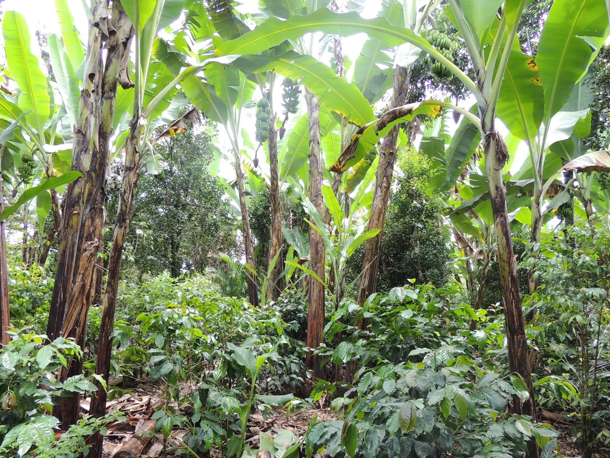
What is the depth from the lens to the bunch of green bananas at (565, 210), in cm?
448.4
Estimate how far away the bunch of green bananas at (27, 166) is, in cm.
384.2
